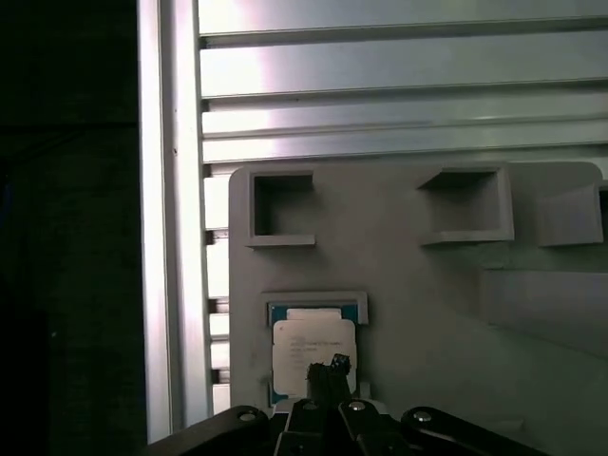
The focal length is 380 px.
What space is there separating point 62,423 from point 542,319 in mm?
1245

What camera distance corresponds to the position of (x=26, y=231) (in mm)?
1060

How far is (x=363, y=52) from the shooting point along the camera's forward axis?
0.23m

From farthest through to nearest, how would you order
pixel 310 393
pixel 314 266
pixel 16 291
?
pixel 16 291 > pixel 314 266 > pixel 310 393

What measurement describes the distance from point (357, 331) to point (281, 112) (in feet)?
0.45

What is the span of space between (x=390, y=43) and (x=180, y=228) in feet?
0.56

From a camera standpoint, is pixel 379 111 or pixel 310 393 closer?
pixel 310 393

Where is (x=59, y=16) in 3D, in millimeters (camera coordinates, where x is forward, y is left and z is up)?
(1097, 718, 638)

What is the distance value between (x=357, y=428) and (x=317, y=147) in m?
0.16

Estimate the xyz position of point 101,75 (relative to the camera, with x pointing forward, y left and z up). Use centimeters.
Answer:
(108.1, 58.5, 45.7)

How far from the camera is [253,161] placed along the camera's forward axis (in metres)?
0.23

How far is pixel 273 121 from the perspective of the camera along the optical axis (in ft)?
0.74

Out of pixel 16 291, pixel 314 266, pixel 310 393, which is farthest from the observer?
pixel 16 291

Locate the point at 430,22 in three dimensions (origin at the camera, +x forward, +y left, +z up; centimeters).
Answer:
(23.0, -7.9, 13.0)

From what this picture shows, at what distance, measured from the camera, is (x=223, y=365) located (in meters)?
0.21

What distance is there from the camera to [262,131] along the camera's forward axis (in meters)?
0.23

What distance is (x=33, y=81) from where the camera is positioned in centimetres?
108.4

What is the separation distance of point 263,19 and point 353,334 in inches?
7.65

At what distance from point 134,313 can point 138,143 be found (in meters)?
0.48

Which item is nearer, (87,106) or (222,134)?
(222,134)

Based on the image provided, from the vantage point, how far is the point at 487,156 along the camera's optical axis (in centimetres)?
22.5

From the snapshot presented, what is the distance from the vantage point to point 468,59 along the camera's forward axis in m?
0.23

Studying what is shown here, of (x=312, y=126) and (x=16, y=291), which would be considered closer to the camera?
(x=312, y=126)
